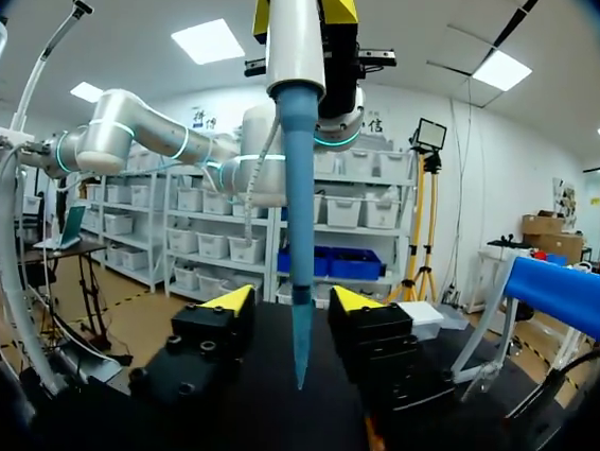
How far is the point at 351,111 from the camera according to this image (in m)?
0.23

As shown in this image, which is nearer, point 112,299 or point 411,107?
point 112,299

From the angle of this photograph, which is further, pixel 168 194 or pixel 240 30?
pixel 168 194

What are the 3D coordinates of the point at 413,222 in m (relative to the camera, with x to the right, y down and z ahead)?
(0.904, -0.012, 1.615)

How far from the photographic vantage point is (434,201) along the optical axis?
1.79 m

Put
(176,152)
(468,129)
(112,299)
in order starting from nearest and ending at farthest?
(176,152) < (112,299) < (468,129)

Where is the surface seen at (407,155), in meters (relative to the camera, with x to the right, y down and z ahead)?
(0.912, -0.572, 1.664)

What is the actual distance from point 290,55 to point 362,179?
1.77 m

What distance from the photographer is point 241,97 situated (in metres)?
2.39

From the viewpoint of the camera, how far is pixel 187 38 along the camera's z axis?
1.34 meters

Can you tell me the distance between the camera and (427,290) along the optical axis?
2157 millimetres

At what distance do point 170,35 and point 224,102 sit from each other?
47.42 inches

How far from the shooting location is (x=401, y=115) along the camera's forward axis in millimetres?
2155

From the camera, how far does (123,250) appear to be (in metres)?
2.22

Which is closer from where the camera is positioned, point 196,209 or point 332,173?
point 332,173

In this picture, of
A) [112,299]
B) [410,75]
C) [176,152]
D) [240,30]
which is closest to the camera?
[176,152]

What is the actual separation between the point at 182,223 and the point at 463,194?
342.4 centimetres

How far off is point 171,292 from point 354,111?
2627 millimetres

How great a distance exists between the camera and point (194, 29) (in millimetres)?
1230

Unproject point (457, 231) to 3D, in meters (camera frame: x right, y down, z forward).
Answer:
(1.792, 0.110, 2.093)

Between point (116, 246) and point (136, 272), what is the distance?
576 mm

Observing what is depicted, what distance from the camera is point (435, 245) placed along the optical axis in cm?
218.7

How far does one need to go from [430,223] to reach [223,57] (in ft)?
8.72
